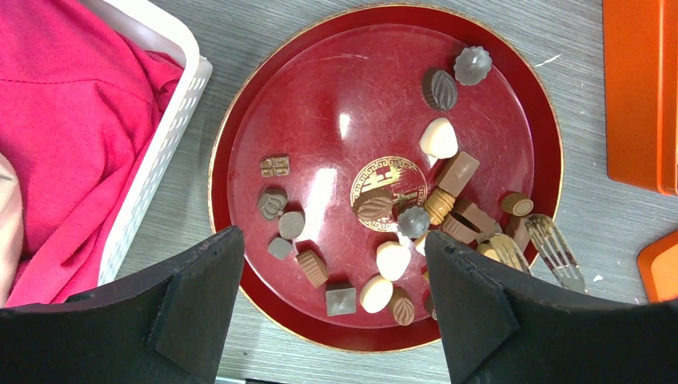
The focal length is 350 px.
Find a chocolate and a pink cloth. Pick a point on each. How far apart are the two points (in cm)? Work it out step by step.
Chocolate: pixel (439, 138), depth: about 28.7 cm
Pink cloth: pixel (73, 120), depth: about 20.0 cm
Difference in the image plane: about 23.9 cm
Depth difference = 28.7 - 20.0 = 8.7 cm
Total distance = sqrt(difference in the image plane^2 + depth difference^2) = sqrt(23.9^2 + 8.7^2) = 25.4 cm
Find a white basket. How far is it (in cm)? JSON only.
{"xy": [176, 105], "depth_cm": 19.4}
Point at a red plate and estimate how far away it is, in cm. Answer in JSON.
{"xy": [320, 105], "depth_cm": 28.2}
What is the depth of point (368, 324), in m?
0.346
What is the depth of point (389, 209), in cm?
30.0
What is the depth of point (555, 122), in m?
0.285
